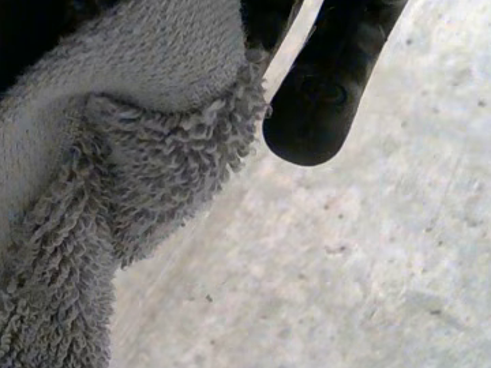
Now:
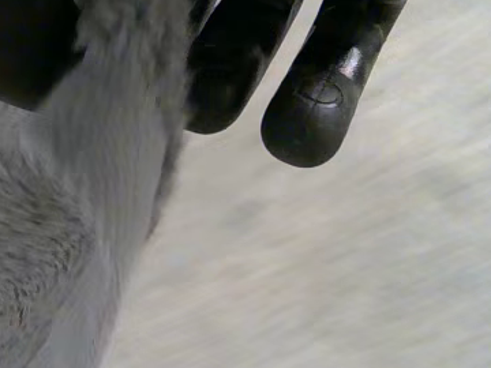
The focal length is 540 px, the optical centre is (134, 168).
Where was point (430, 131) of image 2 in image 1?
[398, 266]
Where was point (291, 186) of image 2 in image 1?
[306, 346]
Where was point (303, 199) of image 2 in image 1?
[319, 355]
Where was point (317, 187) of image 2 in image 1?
[327, 341]
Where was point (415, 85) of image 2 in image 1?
[373, 230]
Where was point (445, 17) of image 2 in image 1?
[376, 165]
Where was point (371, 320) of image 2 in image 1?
out of view
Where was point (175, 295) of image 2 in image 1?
out of view
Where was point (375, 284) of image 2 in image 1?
out of view
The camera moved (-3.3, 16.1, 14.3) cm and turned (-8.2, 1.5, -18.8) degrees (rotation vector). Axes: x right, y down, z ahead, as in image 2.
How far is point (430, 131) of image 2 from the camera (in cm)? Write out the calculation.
Same point in image 1: (398, 266)
Lens distortion: small
Without the rotation = (398, 266) rotated by (8.2, -1.5, 18.8) degrees = (343, 263)
Shift in y = 263 - 131 = 132 px
Pixels from centre = 263 - 168 = 95 px
Depth = (focal length × move down - pixels from centre × move ahead) / shift = (540 × 16.1 - 95 × 14.3) / 132 = (8694 - 1358.5) / 132 = 7335.5 / 132 = 55.6 cm
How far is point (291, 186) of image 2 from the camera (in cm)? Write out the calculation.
Same point in image 1: (306, 346)
Lens distortion: small
Without the rotation = (306, 346) rotated by (8.2, -1.5, 18.8) degrees = (233, 305)
Shift in y = 305 - 186 = 119 px
Pixels from centre = 305 - 168 = 137 px
Depth = (focal length × move down - pixels from centre × move ahead) / shift = (540 × 16.1 - 137 × 14.3) / 119 = (8694 - 1959.1) / 119 = 6734.9 / 119 = 56.6 cm
